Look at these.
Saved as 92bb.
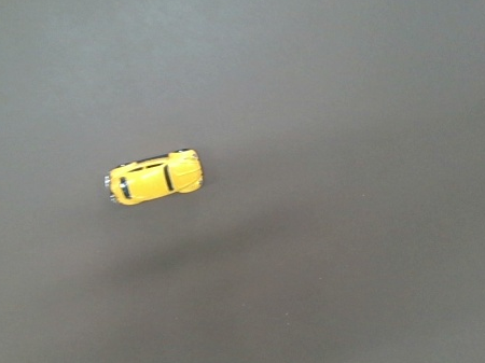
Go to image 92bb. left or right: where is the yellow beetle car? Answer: left
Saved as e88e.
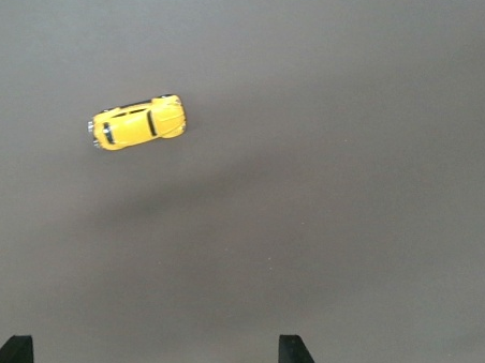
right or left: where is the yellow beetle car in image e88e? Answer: left
